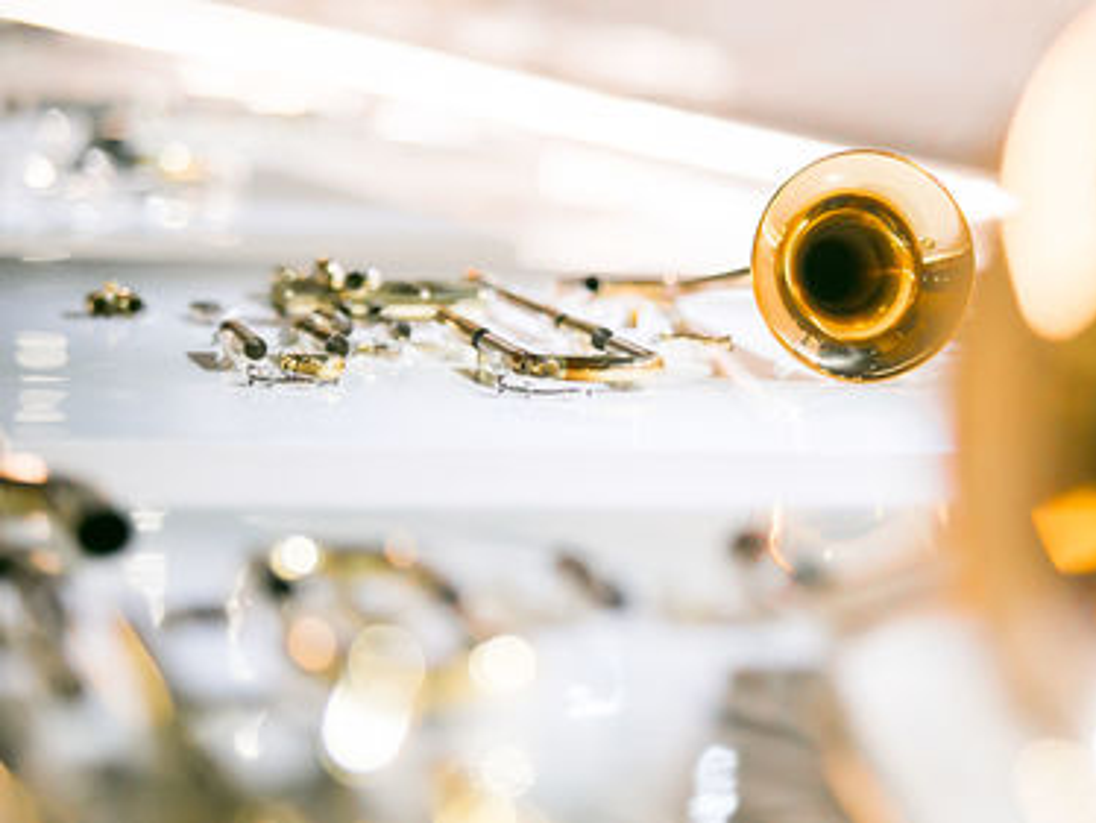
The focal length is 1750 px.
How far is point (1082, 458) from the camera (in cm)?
77.2
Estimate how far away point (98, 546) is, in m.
0.808
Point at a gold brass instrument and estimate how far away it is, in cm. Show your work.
Pixel: (851, 267)
Edge pixels: (581, 285), (974, 256)
Span in the image = √((974 - 581)² + (285 - 256)²) = 394 px
True span ≈ 22.0 cm
Depth = focal length × true span / span in the image = 1750 × 22.0 / 394 = 97.7 cm
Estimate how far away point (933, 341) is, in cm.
94.5
